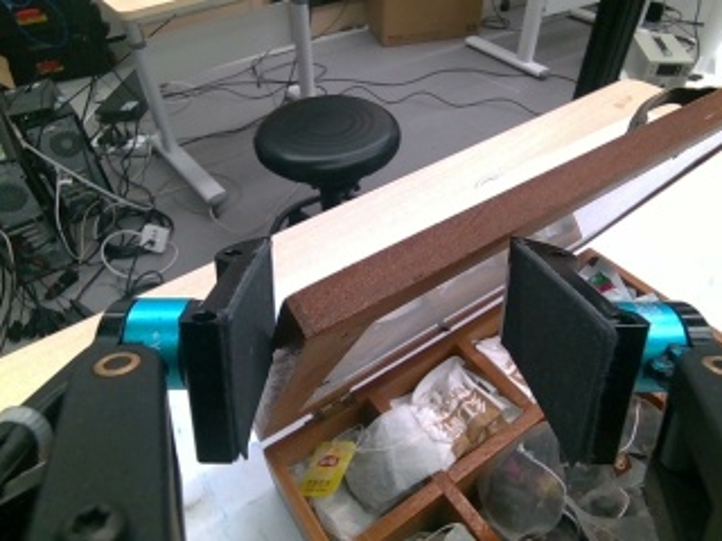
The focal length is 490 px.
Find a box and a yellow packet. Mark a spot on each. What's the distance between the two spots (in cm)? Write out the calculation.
Box: at (395, 25), depth ≈ 245.0 cm
Yellow packet: at (332, 456), depth ≈ 25.2 cm
Gap in the image plane ≈ 134.9 cm
Depth gap = 245.0 − 25.2 = 219.8 cm
Straight-line distance = √(gap in the image plane² + depth gap²) = √(134.9² + 219.8²) = 257.9 cm
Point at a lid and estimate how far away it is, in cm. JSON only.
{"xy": [366, 296], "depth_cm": 10.3}
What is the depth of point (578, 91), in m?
1.41
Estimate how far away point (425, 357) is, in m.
0.28
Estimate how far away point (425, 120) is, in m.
1.96
